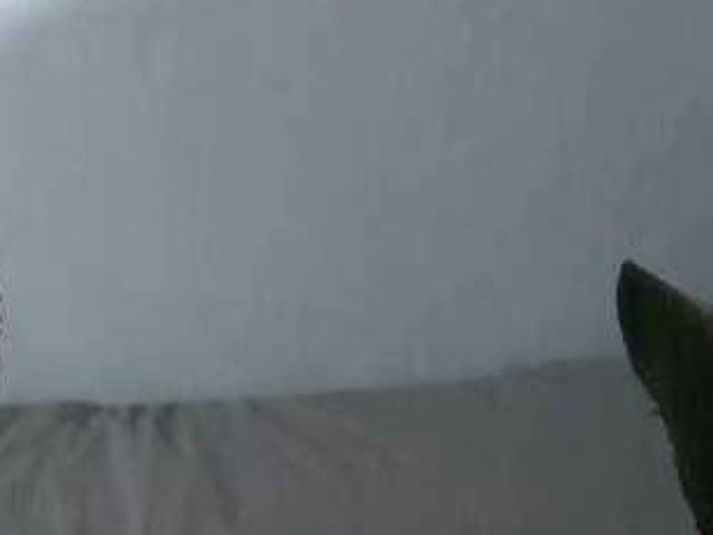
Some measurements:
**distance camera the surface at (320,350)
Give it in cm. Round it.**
73 cm.

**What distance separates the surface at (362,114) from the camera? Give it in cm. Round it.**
61 cm.

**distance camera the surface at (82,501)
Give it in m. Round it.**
0.68 m.

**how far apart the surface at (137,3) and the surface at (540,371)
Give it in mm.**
413 mm.

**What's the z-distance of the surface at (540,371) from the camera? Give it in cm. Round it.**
65 cm.

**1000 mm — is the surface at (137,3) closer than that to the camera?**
Yes.

